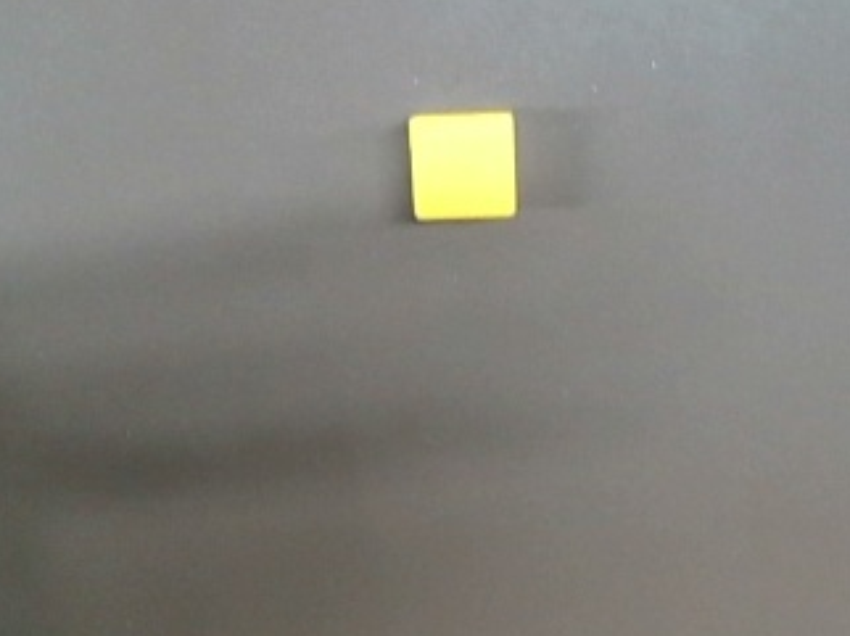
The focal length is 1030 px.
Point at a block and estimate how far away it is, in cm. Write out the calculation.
Position in the image: (460, 151)
Edges: (460, 115), (465, 220)
Apparent size = √((465 − 460)² + (220 − 115)²) = 105 px
Actual size ≈ 4.9 cm
Distance = focal length × actual size ÷ apparent size = 1030 × 4.9 ÷ 105 = 48.1 cm
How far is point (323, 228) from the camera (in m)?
0.55
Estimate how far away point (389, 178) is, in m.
0.54
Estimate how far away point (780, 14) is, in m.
0.51
